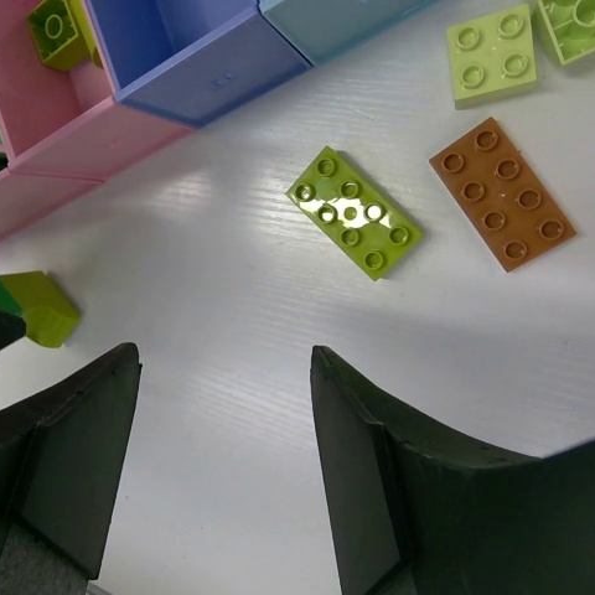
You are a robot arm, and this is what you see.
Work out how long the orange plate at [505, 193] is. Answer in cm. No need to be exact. 6
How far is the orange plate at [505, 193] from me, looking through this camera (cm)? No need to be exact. 21
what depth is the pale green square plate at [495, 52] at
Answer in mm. 201
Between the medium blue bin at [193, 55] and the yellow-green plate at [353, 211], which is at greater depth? yellow-green plate
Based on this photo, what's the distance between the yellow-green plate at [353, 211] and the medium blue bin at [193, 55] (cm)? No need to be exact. 10
